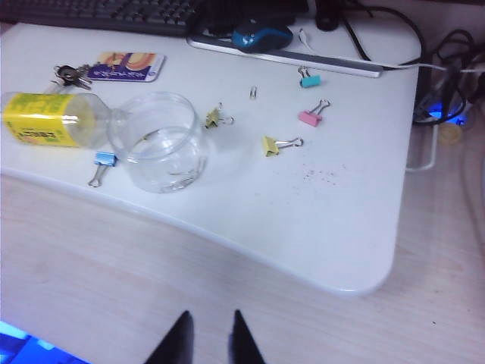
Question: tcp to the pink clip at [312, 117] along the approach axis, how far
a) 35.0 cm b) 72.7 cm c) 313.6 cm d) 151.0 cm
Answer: a)

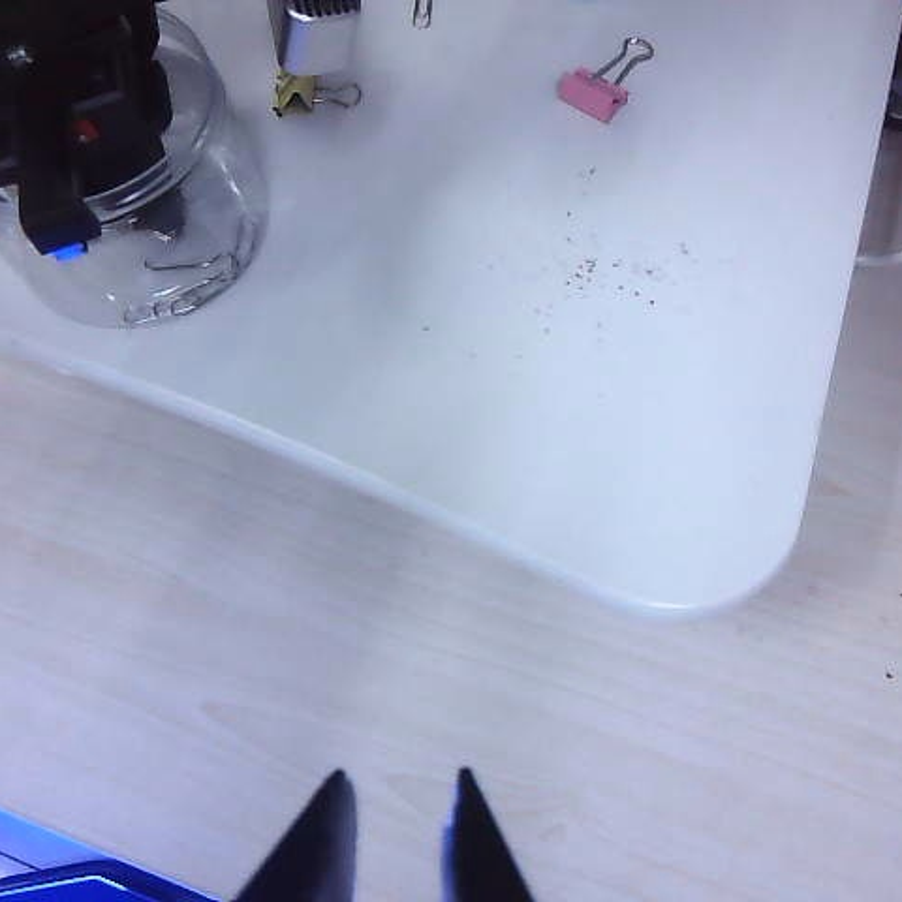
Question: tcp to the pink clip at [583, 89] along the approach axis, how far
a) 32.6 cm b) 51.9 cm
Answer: a)

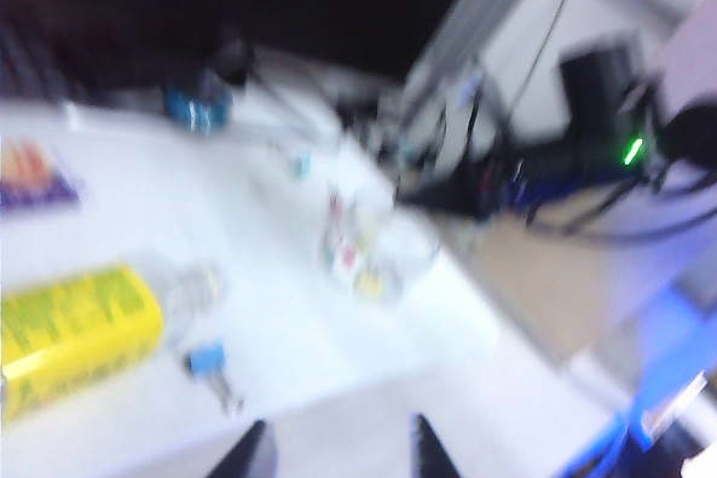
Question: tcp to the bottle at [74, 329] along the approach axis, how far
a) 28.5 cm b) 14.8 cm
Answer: b)

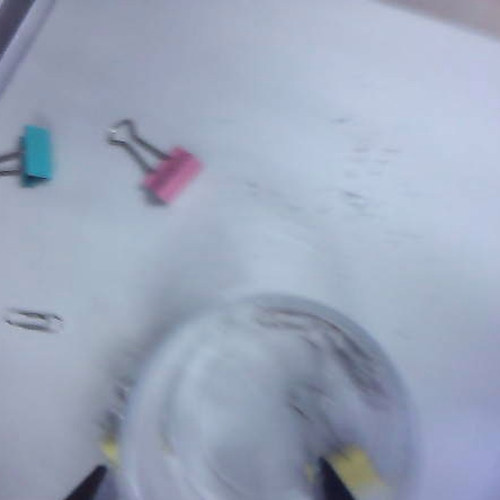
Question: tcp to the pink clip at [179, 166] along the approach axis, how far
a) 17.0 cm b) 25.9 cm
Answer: a)

